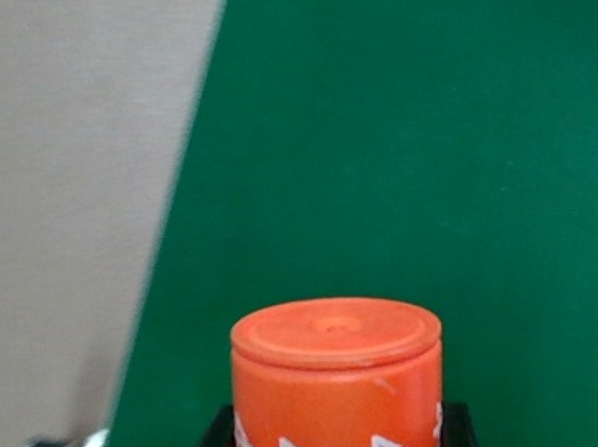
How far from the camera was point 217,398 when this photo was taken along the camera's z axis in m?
0.189

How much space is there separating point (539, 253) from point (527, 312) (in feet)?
0.062

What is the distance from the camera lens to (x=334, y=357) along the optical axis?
121mm

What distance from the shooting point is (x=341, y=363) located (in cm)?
12.1

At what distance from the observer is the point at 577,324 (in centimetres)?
19.3

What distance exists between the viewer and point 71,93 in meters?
0.262

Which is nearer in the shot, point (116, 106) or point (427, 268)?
point (427, 268)

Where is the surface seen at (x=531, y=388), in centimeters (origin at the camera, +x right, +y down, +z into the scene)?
(7.2, 5.1, 19.2)

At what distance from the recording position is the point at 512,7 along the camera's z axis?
0.202 meters

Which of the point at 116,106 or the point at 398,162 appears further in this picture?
the point at 116,106

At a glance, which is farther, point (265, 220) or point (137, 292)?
point (137, 292)

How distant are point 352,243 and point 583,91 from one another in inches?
3.65

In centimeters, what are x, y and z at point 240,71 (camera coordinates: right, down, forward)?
(-1.7, -4.6, 19.5)

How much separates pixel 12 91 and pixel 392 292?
0.170 metres

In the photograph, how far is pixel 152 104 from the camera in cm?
26.5

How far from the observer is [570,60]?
20.2 centimetres

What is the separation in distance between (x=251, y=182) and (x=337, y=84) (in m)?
0.040
